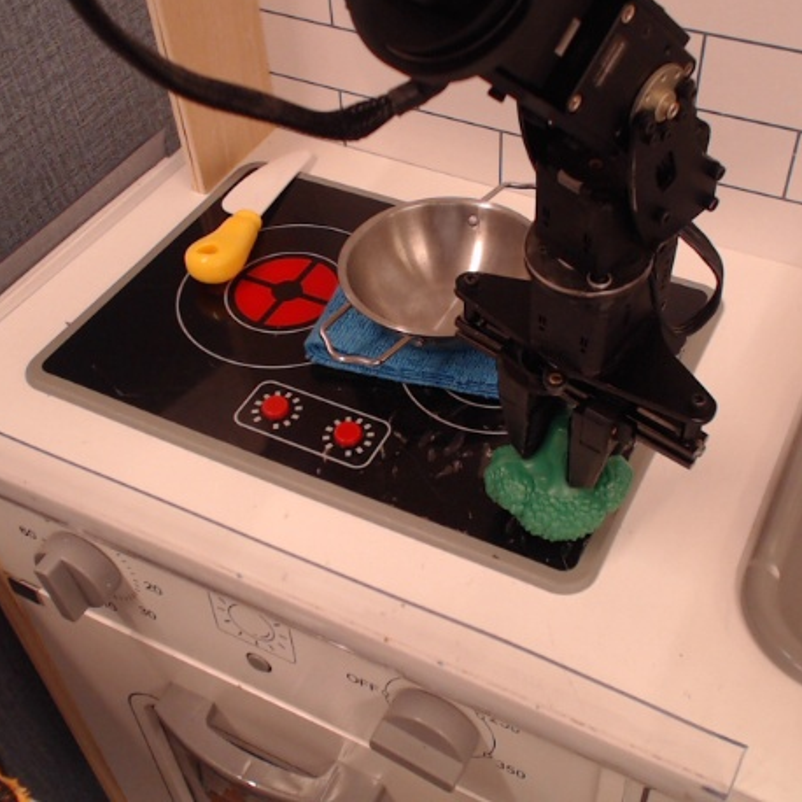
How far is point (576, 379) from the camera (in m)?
0.377
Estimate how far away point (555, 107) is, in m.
0.249
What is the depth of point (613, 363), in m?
0.358
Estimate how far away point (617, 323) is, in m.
0.342
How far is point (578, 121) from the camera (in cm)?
24.9
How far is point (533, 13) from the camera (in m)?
0.202
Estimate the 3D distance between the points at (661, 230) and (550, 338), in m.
0.062
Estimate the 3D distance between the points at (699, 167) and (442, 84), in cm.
11.2
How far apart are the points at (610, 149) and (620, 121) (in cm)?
0.9
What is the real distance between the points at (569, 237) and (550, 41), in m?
0.088
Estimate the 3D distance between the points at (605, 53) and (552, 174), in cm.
6.4
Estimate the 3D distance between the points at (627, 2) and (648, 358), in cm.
14.5
